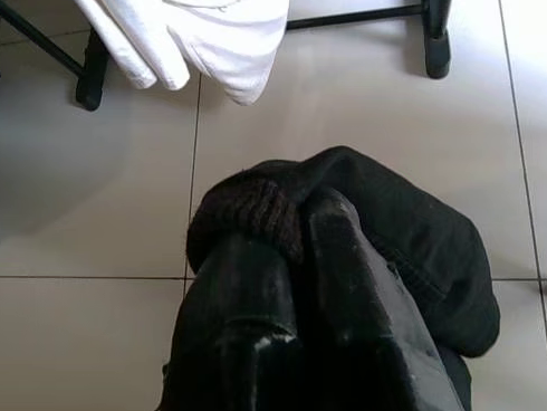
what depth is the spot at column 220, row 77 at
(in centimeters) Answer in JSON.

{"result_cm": 50.9}

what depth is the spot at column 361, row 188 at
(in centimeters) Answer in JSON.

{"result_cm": 12.0}

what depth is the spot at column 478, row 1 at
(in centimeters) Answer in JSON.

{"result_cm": 68.7}

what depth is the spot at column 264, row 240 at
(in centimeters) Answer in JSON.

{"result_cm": 6.7}

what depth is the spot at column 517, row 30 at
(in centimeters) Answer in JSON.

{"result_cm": 66.1}

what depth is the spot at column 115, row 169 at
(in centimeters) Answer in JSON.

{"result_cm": 80.4}

